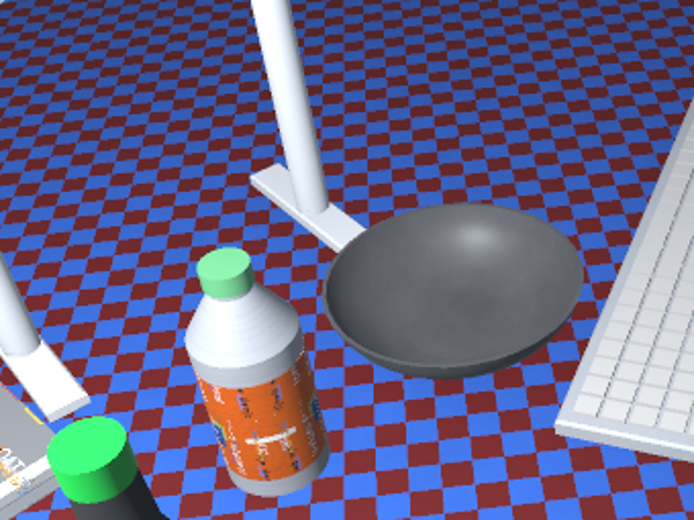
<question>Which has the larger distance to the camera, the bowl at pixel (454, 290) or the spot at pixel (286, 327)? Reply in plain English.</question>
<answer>I'd go with the bowl at pixel (454, 290).</answer>
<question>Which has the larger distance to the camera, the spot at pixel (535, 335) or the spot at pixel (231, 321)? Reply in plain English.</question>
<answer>I'd go with the spot at pixel (535, 335).</answer>
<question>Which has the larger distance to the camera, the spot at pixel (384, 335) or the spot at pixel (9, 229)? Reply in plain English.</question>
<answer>I'd go with the spot at pixel (9, 229).</answer>
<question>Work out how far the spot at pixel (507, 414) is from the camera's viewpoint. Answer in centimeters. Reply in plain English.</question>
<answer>I'd estimate 74.3 cm.</answer>
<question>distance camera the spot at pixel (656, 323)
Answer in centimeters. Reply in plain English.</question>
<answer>76.8 cm or so.</answer>
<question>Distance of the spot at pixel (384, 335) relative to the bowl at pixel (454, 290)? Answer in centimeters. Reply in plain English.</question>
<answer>approx 7.0 cm</answer>
